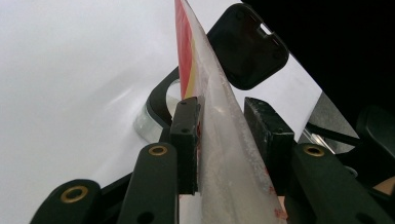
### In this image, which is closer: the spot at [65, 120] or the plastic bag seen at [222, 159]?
the plastic bag seen at [222, 159]

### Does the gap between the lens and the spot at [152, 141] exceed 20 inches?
no

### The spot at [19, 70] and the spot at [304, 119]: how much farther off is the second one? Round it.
7 inches

